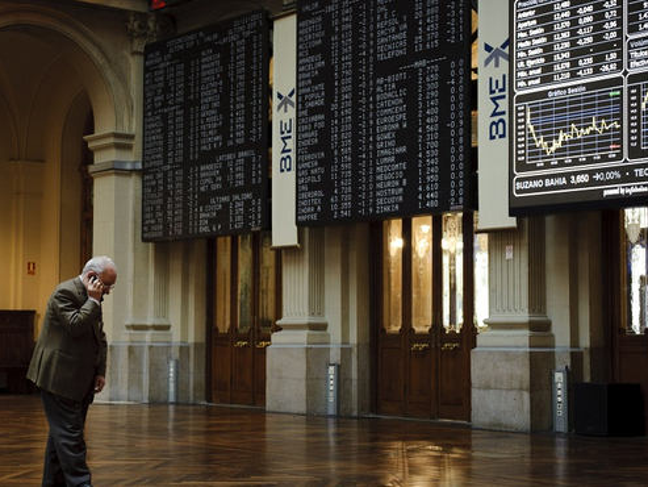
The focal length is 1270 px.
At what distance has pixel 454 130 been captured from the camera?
13176 mm

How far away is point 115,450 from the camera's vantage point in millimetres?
10208

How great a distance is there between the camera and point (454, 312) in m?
14.4

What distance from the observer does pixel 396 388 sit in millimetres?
14965

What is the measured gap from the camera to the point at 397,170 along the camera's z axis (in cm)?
1378

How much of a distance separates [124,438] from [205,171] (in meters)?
5.90

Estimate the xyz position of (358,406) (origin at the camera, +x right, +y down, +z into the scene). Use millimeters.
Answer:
(406, 1930, 15115)

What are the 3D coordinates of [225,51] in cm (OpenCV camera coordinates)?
(-128, -249, 1650)

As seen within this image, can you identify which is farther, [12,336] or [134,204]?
[12,336]

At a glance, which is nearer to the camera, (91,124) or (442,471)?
(442,471)

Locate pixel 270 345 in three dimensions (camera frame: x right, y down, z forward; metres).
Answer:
(-0.69, 1.30, 16.19)

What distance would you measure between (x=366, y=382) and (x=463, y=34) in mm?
4448

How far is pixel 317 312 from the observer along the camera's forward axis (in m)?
15.4

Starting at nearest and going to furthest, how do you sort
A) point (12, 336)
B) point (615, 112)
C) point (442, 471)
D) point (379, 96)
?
point (442, 471)
point (615, 112)
point (379, 96)
point (12, 336)

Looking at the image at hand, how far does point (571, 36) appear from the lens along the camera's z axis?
11.9 meters

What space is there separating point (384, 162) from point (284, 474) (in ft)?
19.6

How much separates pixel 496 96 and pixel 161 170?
6078 mm

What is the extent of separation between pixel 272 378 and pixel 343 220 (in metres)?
2.42

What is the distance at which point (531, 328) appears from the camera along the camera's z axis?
12.8 meters

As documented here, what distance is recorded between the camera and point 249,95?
16.1 m

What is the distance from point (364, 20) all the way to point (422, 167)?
2033 millimetres

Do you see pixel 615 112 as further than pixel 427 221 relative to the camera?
No

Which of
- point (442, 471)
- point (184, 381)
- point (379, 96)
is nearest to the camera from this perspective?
point (442, 471)
